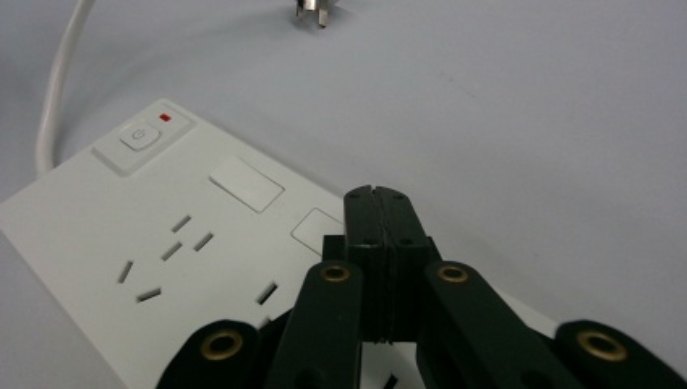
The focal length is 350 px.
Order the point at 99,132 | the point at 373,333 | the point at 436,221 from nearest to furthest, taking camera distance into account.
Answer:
the point at 373,333
the point at 436,221
the point at 99,132

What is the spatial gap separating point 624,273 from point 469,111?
0.100 m

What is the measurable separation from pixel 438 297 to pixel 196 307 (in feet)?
0.254

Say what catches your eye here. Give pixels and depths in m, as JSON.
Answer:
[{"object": "red-lit switch", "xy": [143, 133], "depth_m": 0.153}]

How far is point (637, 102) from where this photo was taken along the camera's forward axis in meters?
0.180

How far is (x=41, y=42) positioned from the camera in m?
0.263

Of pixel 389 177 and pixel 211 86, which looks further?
pixel 211 86

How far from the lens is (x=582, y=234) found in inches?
5.47

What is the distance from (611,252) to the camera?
13.3 cm

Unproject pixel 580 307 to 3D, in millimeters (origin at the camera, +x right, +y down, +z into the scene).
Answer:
(83, 40, 122)

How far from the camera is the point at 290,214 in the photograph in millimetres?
125

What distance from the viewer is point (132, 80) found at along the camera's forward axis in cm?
22.6

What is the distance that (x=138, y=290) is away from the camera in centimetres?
11.2

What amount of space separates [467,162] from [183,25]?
23.4 cm

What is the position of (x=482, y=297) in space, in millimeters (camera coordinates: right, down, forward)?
(25, 19, 63)

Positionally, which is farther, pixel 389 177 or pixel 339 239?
pixel 389 177

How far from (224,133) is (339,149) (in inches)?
2.16

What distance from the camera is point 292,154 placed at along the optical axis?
0.176 metres
